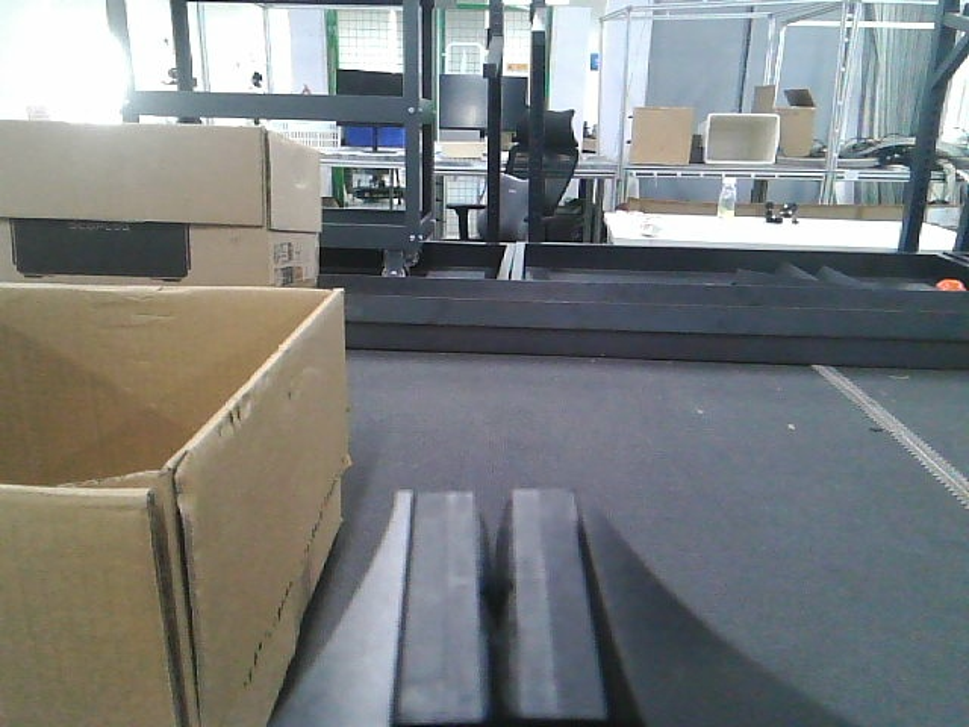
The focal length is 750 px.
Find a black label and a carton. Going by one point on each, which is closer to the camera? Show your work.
Black label: at (49, 246), depth ≈ 103.5 cm
Carton: at (173, 435), depth ≈ 61.9 cm
Compare the depths: 61.9 < 103.5
Answer: carton
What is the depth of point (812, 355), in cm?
98.3
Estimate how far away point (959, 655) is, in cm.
47.7
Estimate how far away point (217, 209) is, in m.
1.022
